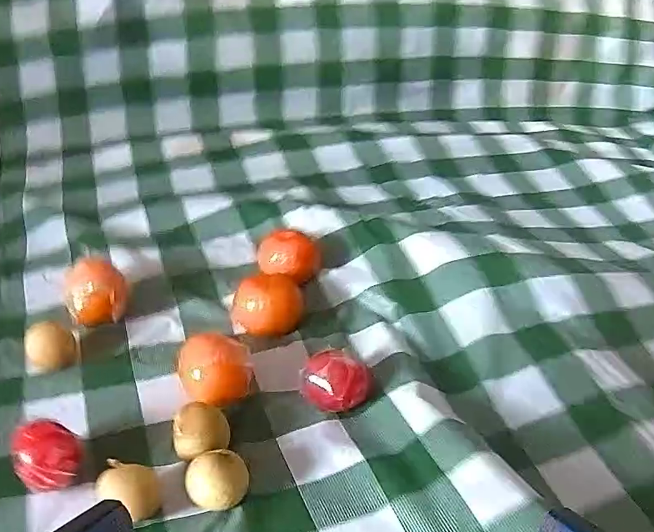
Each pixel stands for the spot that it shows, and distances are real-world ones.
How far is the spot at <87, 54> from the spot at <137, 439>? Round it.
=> I get 15 inches.
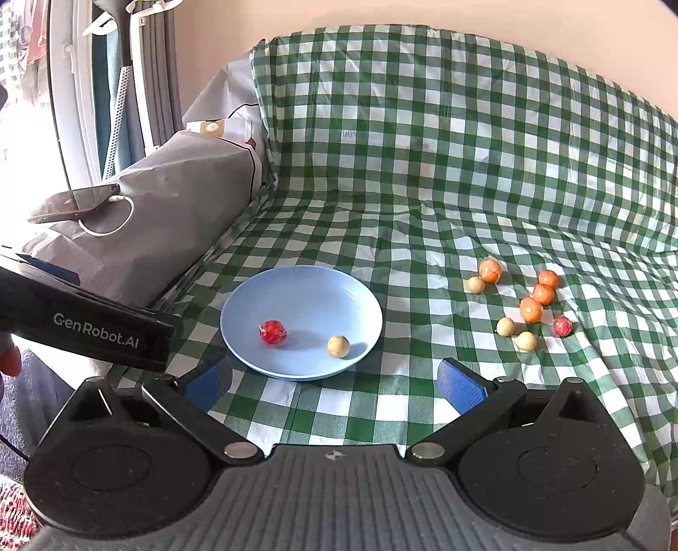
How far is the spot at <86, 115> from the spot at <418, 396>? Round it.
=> I get 49 inches.
